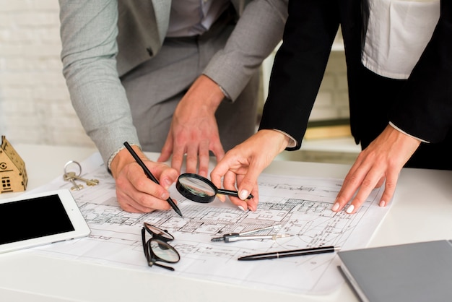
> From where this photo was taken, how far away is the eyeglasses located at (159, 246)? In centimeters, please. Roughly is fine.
106
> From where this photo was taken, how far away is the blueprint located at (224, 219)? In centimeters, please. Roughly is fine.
117
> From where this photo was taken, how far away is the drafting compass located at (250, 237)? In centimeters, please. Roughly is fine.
109
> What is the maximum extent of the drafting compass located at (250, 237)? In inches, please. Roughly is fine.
4
